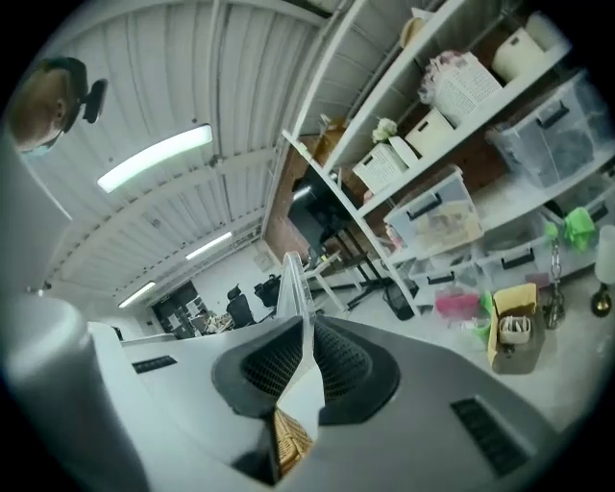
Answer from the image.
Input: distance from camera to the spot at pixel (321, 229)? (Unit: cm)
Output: It's 185.5 centimeters away.
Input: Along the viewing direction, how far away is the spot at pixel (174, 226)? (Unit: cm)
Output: 221.2 centimeters from the camera.
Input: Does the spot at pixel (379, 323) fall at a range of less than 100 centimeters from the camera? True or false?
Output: false
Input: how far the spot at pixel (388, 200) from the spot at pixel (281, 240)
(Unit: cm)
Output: 323.7 centimeters or so.
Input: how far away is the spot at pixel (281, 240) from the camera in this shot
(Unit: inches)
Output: Approximately 162.5 inches.
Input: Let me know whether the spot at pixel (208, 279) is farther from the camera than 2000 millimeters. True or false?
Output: true
